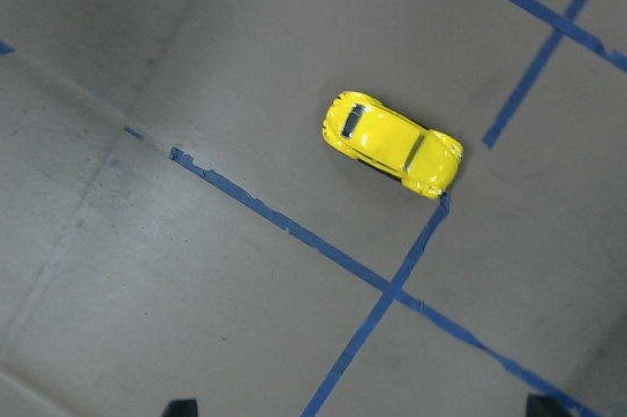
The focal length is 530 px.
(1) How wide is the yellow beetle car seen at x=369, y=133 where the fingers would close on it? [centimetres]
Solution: That'd be about 4.2 cm.
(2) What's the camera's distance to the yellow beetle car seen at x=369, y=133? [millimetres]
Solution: Roughly 385 mm from the viewpoint.
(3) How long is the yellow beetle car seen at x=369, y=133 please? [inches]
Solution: Somewhere around 4.2 in.
